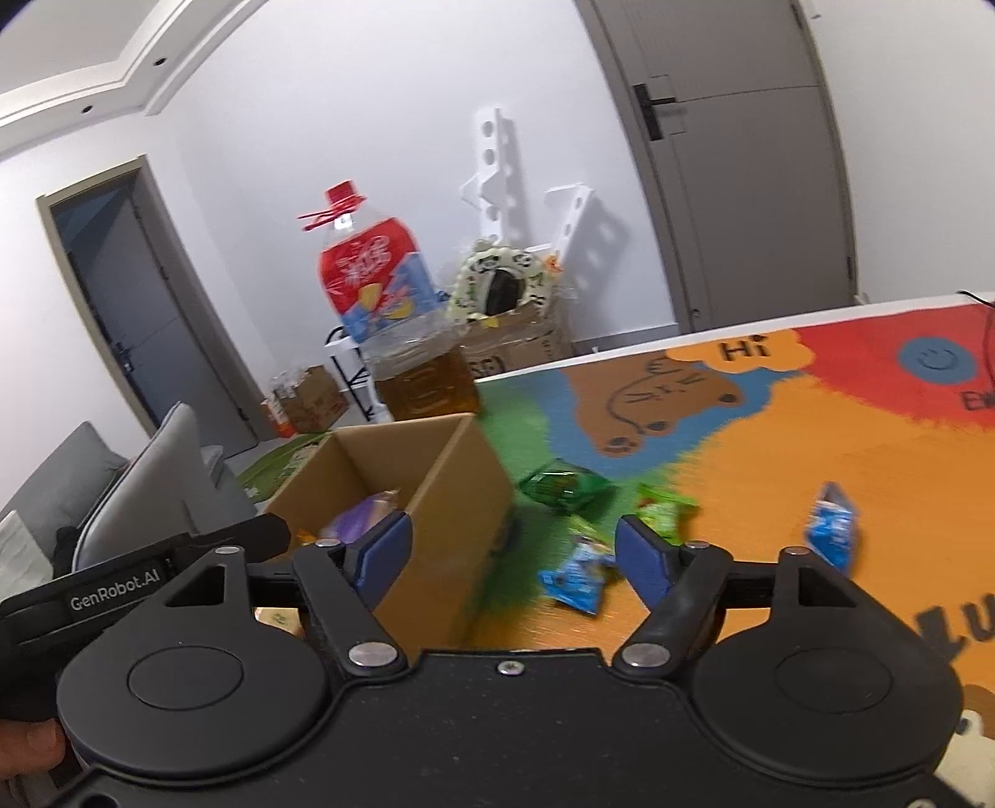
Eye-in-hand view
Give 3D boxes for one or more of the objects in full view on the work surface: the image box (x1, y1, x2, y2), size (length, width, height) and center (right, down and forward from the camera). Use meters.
1. blue snack packet: [539, 516, 616, 616]; [0.051, 0.041, 0.028]; [0.054, 0.105, 0.276] m
2. dark green snack packet: [518, 459, 612, 513]; [0.057, 0.035, 0.032]; [0.050, 0.065, 0.343] m

